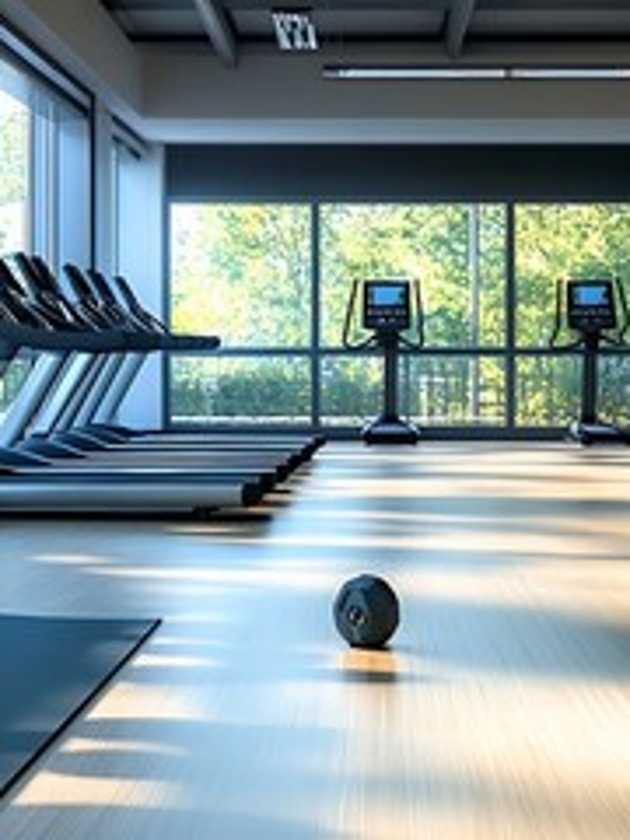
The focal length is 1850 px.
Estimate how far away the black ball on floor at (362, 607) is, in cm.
416.4
